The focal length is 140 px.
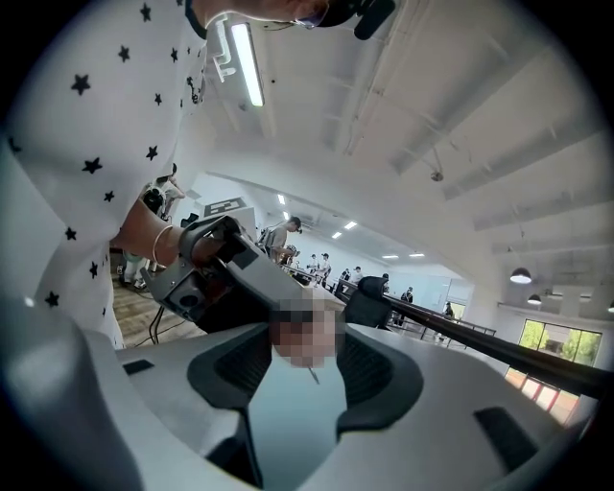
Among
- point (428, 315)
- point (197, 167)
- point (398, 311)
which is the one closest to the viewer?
point (428, 315)

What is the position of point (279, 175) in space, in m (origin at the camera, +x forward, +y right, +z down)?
(2.548, -0.510, -1.418)

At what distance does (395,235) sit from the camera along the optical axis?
8.418ft

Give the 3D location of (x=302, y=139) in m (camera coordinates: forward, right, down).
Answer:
(2.570, -0.080, -2.274)

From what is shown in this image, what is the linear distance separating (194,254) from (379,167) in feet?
11.17

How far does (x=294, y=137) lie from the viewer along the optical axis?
2568 millimetres

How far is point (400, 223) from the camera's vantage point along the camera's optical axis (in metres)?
2.57

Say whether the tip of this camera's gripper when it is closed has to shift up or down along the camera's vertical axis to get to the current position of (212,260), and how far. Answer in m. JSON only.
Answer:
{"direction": "up", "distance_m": 0.042}

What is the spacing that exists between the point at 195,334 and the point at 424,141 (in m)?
4.11

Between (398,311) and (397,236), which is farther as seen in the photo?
(397,236)

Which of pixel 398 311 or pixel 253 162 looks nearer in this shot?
pixel 398 311

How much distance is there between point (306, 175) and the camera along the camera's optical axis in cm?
255.2

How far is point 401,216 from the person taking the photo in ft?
8.44

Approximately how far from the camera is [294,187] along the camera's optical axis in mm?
2546

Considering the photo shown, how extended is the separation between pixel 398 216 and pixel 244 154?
3380 millimetres

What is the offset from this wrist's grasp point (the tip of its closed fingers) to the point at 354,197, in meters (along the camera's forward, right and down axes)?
(2.452, 0.905, -1.042)

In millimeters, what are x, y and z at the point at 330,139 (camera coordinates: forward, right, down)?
(2408, 465, -2147)

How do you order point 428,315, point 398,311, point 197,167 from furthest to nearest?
point 197,167 → point 398,311 → point 428,315

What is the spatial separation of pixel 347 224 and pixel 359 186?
2355 millimetres

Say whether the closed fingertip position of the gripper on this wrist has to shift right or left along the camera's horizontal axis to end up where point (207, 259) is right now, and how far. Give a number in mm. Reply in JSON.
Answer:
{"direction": "left", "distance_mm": 98}

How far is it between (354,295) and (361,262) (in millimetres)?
4323

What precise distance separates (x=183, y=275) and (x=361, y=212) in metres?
2.78

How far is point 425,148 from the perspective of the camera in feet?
5.66

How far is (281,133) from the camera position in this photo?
2.52 m

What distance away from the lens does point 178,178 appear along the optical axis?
80.85 inches

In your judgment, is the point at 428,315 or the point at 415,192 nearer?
the point at 428,315

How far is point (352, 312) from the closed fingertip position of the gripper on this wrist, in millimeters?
1210
